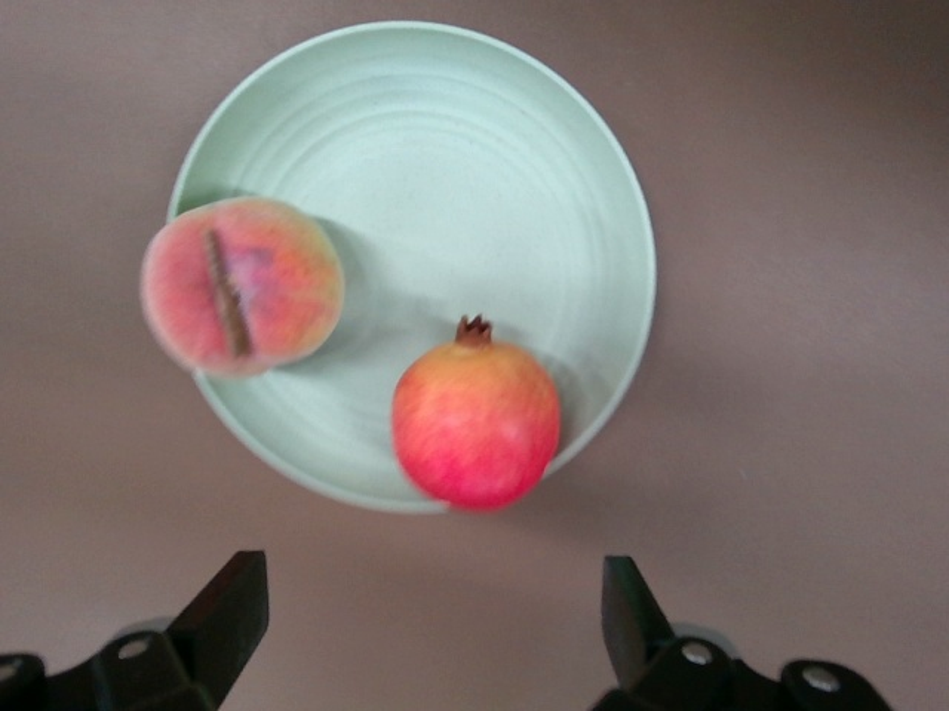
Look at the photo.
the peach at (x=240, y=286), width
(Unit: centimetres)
Something like 7.8 centimetres.
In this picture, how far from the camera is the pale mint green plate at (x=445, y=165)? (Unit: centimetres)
Its depth is about 27.6 centimetres.
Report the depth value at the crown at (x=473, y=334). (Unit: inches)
It's roughly 10.2 inches from the lens.
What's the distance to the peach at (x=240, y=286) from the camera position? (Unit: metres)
0.221 metres or so.
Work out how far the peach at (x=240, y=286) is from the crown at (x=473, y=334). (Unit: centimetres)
It comes to 9.9 centimetres.
